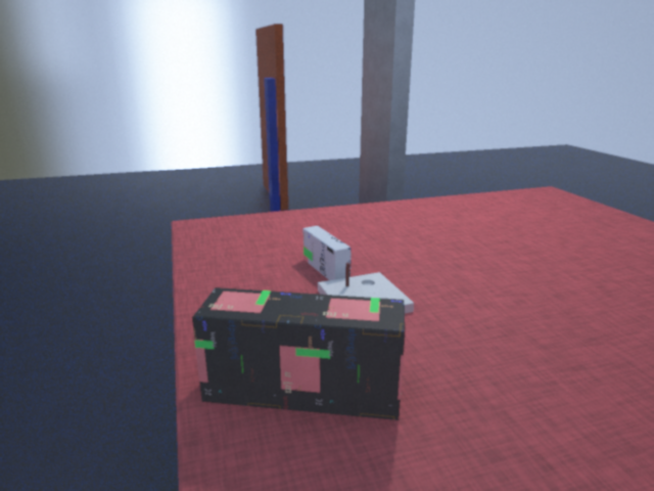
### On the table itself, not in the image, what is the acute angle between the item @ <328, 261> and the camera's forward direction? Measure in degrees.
28 degrees

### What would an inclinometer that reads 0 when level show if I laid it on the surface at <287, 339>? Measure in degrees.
90 degrees

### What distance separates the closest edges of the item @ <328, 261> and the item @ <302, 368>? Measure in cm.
14.8 centimetres

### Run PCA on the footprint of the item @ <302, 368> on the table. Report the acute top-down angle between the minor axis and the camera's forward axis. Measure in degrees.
8 degrees

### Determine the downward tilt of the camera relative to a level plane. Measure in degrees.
22 degrees

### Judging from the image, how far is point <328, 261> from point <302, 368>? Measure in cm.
20.2 centimetres

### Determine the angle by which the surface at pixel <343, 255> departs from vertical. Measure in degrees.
1 degree

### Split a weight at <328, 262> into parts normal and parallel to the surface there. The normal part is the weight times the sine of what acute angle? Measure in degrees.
0 degrees

